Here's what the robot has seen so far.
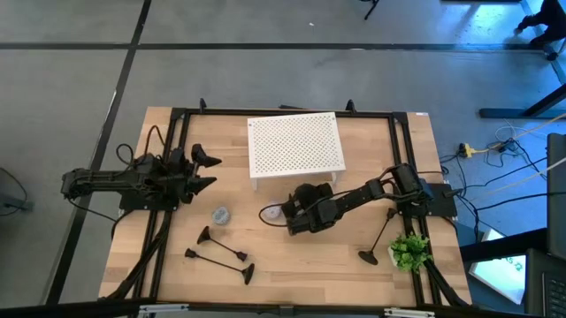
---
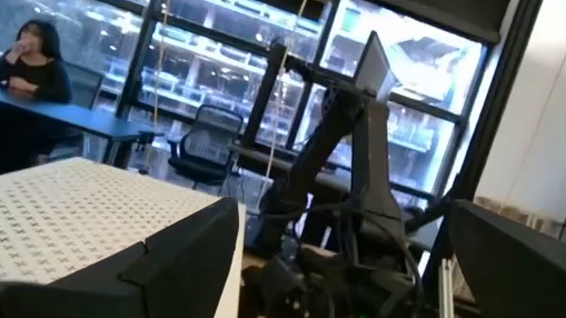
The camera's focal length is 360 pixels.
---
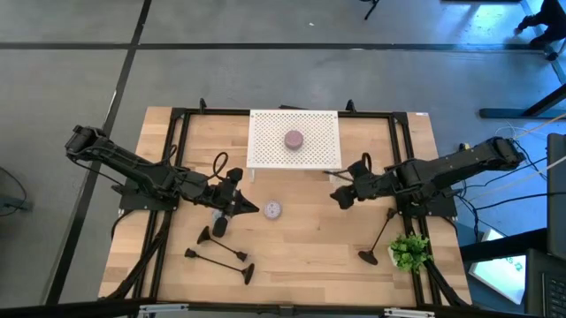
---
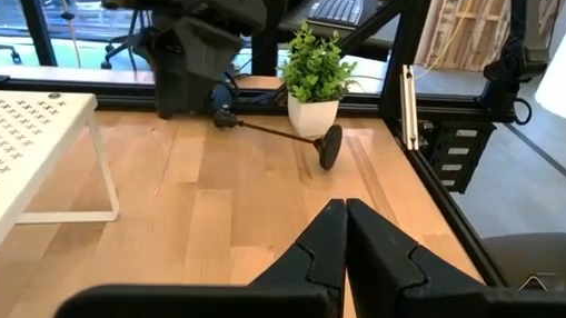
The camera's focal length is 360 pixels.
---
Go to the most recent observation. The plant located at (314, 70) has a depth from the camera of 0.55 metres.
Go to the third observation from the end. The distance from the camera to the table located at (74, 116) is 2.15 metres.
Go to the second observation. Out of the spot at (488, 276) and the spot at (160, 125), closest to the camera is the spot at (488, 276).
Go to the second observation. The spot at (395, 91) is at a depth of 3.47 metres.
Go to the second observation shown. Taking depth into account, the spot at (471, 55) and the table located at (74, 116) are 3.39 metres apart.
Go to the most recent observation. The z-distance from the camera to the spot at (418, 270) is 0.06 metres.
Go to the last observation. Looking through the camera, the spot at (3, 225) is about 0.23 metres away.
